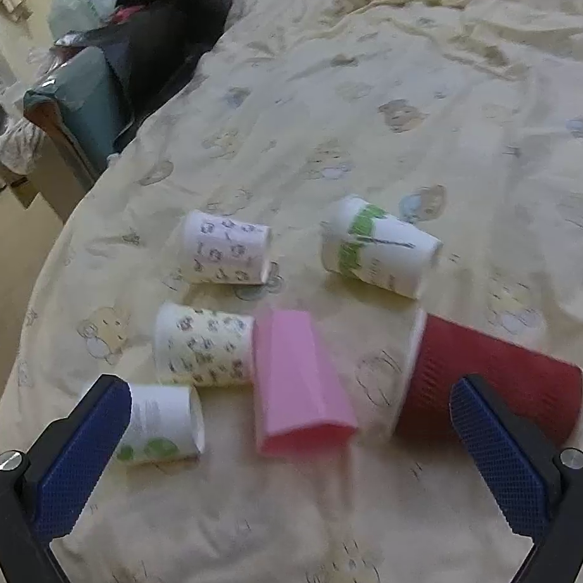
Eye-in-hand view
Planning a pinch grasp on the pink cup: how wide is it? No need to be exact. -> Around 5 cm.
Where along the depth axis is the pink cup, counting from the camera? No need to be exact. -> Around 23 cm.
